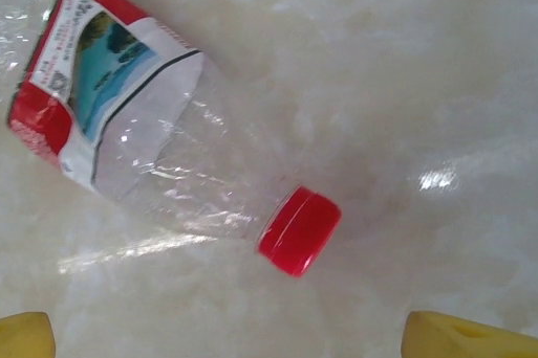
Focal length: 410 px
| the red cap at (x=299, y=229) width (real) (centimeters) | 2.0 |
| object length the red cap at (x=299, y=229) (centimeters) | 3.0 |
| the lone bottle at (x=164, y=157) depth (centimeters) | 17.9 |
